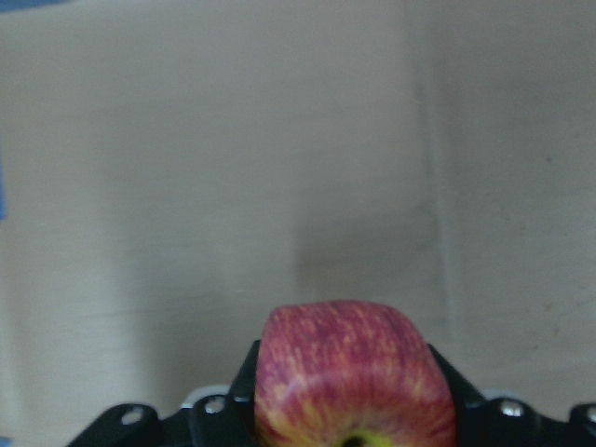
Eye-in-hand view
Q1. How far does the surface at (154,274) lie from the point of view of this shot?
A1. 20.3 cm

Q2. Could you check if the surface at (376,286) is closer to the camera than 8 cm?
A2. no

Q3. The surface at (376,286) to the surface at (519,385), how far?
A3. 8.1 cm

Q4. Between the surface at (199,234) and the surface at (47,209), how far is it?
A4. 7.3 cm

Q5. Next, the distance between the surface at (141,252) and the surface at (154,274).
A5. 1.2 cm

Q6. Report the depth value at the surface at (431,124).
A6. 19.8 cm

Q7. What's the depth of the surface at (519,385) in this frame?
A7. 20.1 cm

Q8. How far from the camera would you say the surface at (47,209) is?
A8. 20.3 cm

